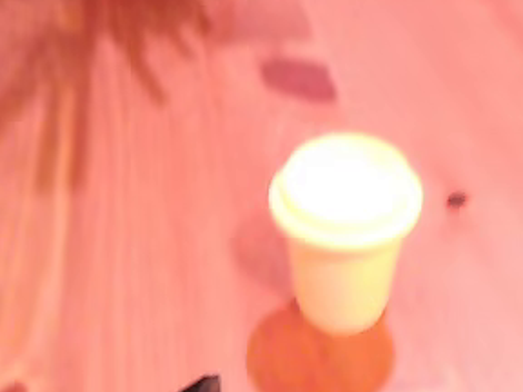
- What's the actual width across the cup at pixel (345, 195)?
(1) 1 centimetre (2) 2 centimetres (3) 3 centimetres
- 3
- Can u tell how long the cup at pixel (345, 195) is
(1) 9 centimetres (2) 5 centimetres (3) 3 centimetres (4) 17 centimetres
- 2
